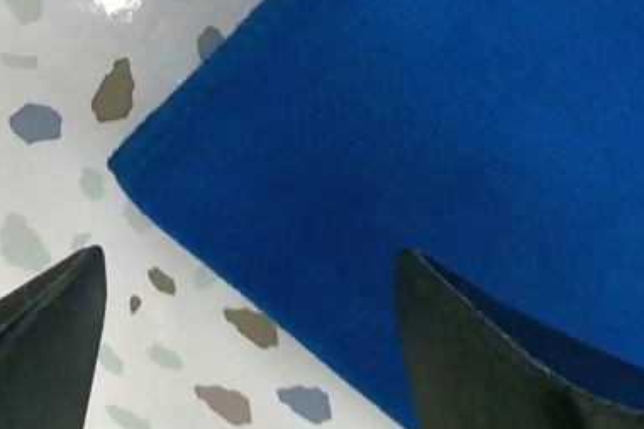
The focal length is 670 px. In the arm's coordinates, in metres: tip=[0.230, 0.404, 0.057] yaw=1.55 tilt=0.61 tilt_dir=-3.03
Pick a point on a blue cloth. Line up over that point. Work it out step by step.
Blue cloth: pixel (514, 77)
Spot straight below the gripper: (262, 211)
Offset right in the image ≈ 0.063 m
Offset up in the image ≈ 0.039 m
Image right, in the arm's axes = (cos(yaw), sin(yaw)) = (cos(1.55), sin(1.55)) = (0.021, 1.000)
Image up, in the arm's axes = (-sin(yaw), cos(yaw)) = (-1.000, 0.021)
Move = offset right * image right + offset up * image up = 0.063 * (0.021, 1.000) + 0.039 * (-1.000, 0.021) = (-0.038, 0.064) m
Target = tip + move = (0.230, 0.404) + (-0.038, 0.064) = (0.192, 0.468) m
Length of the move = sqrt((-0.038)^2 + 0.064^2) = 0.074 m
Lined up already (within 0.02 m)? 0.074 >= 0.02, so no
